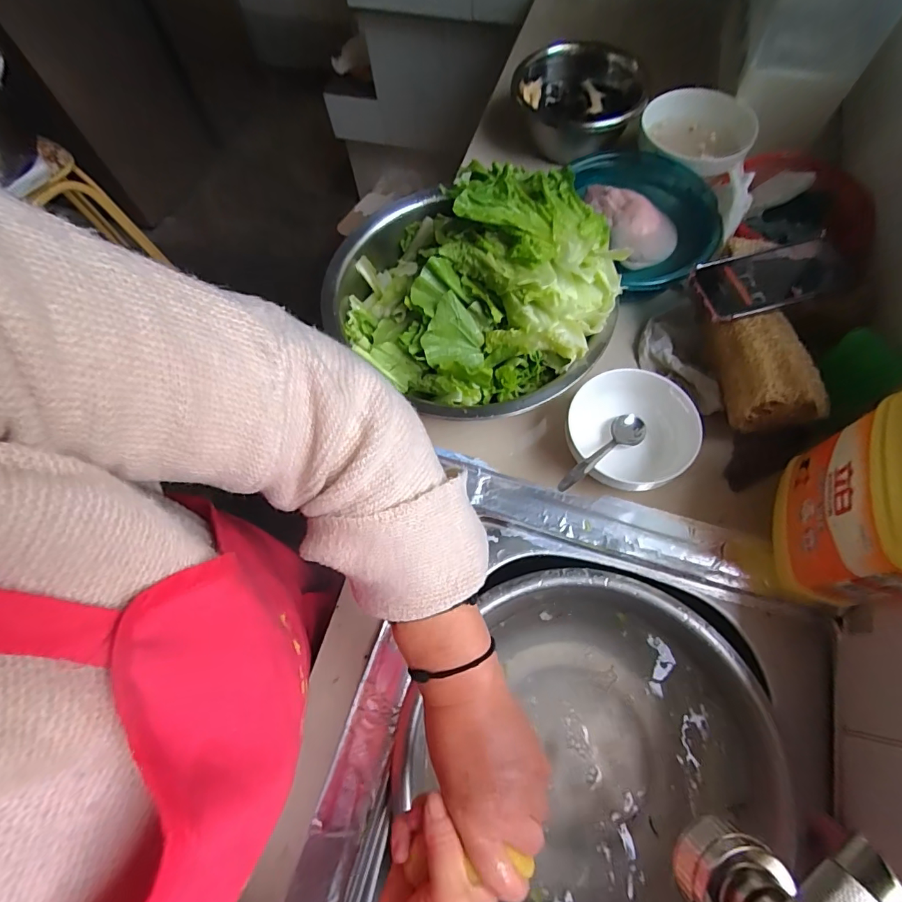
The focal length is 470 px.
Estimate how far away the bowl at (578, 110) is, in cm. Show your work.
Edges: (512, 97), (647, 97)
True span across the line of sight ≈ 20.1 cm
Span in the image = 647 - 512 = 135 px
Depth = focal length * true span / span in the image = 470 * 20.1 / 135 = 70.0 cm
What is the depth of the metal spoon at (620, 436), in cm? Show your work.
Edges: (557, 485), (646, 429)
True span across the line of sight ≈ 10.6 cm
Span in the image = sqrt((646 - 557)^2 + (485 - 429)^2) = 105 px
Depth = focal length * true span / span in the image = 470 * 10.6 / 105 = 47.4 cm
